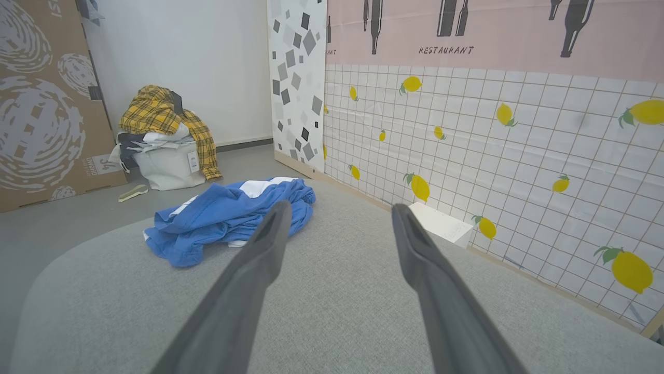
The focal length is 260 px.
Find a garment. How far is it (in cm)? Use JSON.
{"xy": [222, 218], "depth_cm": 33.6}
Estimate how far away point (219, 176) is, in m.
1.47
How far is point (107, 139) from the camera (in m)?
1.27
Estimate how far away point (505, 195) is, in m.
0.75
